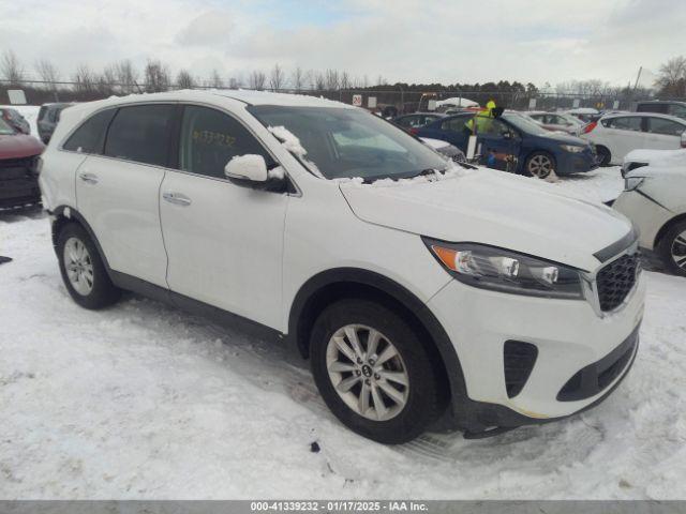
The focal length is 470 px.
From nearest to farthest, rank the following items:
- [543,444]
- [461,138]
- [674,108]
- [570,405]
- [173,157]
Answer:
[570,405] < [543,444] < [173,157] < [461,138] < [674,108]

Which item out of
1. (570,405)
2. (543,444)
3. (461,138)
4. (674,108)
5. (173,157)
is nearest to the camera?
(570,405)

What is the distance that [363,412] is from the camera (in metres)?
2.60

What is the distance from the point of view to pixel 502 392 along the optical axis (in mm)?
2152

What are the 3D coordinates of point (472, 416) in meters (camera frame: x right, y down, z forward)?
(0.61, 0.75, 2.23)

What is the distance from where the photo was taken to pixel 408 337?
7.50ft

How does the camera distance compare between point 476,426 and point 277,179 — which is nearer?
point 476,426

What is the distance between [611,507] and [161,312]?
11.6ft

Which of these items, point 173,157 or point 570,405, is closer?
point 570,405

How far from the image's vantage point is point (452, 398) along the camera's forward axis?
2.26m

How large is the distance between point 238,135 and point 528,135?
965 centimetres

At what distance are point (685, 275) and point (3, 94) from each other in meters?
39.4

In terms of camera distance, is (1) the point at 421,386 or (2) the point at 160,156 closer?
(1) the point at 421,386

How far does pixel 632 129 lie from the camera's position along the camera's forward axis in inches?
516

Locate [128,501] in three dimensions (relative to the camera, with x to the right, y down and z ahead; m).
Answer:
(-1.00, 1.14, 2.20)

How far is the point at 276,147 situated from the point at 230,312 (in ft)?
3.55

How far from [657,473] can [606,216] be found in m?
1.35

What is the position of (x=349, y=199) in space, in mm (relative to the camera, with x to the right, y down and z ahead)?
(37, -303, 2502)

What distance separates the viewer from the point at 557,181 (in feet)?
35.8

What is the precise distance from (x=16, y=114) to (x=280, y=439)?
55.9 feet

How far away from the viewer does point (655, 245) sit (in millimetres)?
5145

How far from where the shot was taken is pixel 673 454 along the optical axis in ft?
7.89
